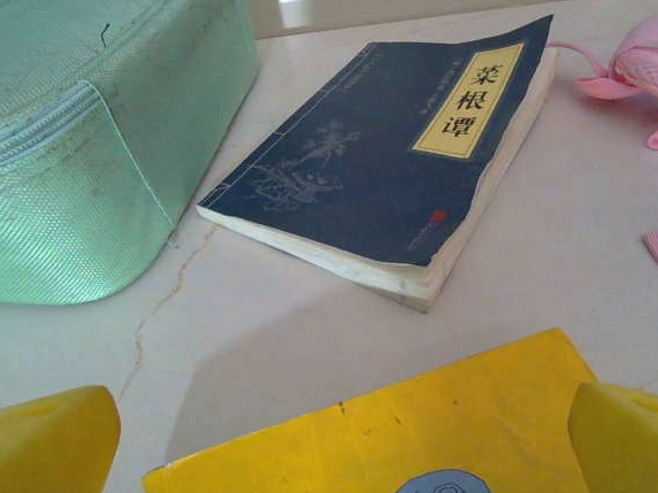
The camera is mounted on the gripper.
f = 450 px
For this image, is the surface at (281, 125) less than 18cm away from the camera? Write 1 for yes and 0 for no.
0
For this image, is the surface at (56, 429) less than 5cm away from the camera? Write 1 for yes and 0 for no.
0
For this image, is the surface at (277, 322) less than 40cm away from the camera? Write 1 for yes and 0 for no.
1
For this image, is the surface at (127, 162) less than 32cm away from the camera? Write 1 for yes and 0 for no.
1
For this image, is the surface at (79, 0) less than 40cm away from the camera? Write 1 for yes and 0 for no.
1
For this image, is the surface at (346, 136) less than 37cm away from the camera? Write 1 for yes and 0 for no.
1
